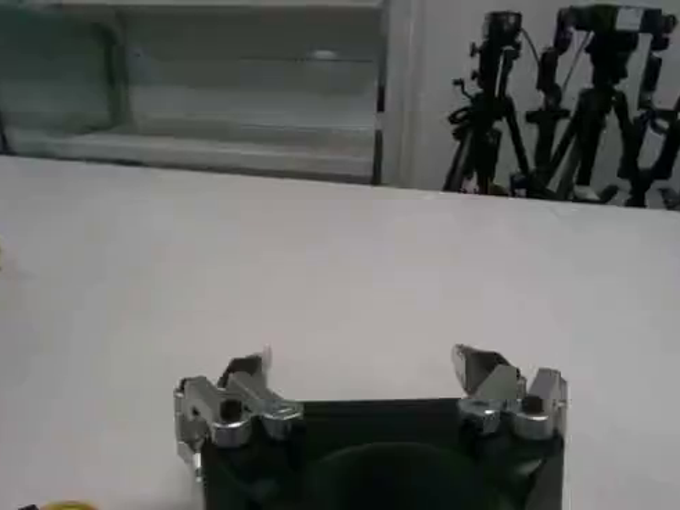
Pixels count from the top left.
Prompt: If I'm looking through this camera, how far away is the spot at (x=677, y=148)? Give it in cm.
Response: Approximately 116.3 centimetres.

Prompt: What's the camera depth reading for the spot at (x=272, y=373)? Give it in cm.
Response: Approximately 26.7 centimetres.

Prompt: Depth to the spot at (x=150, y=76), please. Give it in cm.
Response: Approximately 151.1 centimetres.

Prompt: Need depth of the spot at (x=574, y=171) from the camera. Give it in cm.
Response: Approximately 111.8 centimetres.

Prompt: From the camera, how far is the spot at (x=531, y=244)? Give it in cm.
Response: Approximately 46.1 centimetres.

